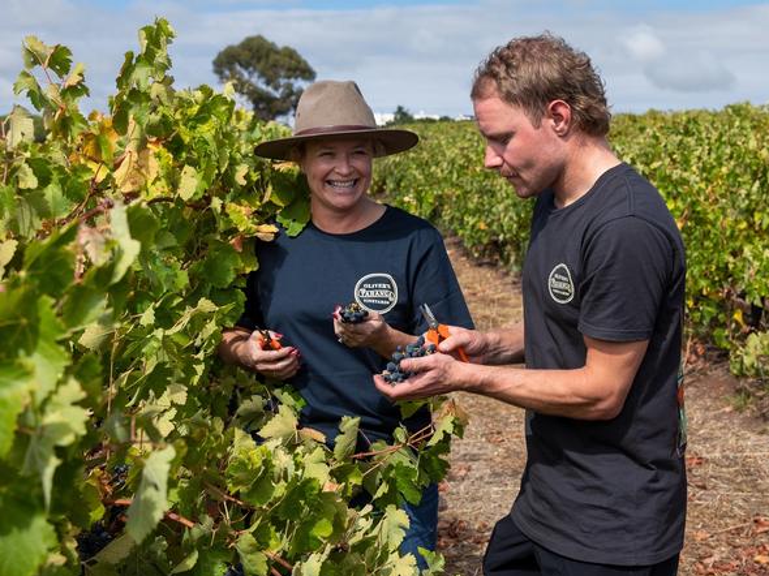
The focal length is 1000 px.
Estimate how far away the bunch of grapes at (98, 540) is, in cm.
228.5
